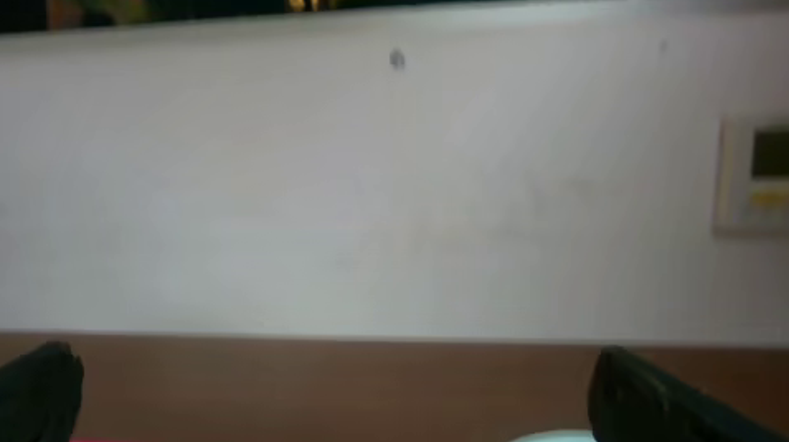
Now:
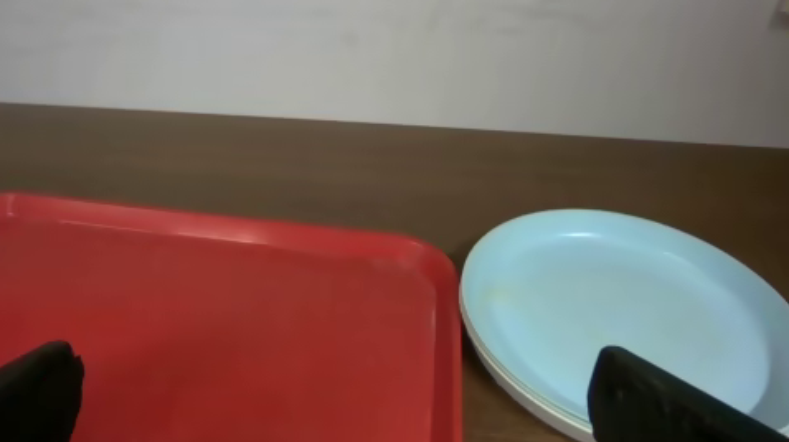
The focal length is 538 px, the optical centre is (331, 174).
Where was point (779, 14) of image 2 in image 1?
[716, 228]
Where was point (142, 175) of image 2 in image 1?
[150, 408]
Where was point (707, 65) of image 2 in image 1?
[665, 272]
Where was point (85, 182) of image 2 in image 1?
[95, 418]
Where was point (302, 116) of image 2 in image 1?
[302, 334]
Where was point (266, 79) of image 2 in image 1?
[267, 301]
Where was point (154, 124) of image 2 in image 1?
[162, 349]
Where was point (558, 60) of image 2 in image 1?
[532, 273]
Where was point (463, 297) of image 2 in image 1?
out of view
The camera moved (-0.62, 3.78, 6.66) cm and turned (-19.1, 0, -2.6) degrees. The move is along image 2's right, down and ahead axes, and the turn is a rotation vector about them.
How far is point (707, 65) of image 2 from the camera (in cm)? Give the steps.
In image 1: (665, 272)
Lens distortion: small
Corrected for the turn = (665, 272) rotated by (19.1, 0, 2.6) degrees = (661, 106)
Disparity in x = 661 - 707 = -46 px
Pixels from centre = 661 - 331 = 330 px
Depth = (focal length * move right - pixels from centre * move ahead) / disparity = (538 * (-0.62) - 330 * 6.66) / (-46) = (-333.56 - 2197.8) / (-46) = -2531.36 / (-46) = 55.0 cm
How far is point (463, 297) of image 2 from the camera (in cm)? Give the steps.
In image 1: out of view, so can't triangulate
Estimated depth ~ 33.0 cm
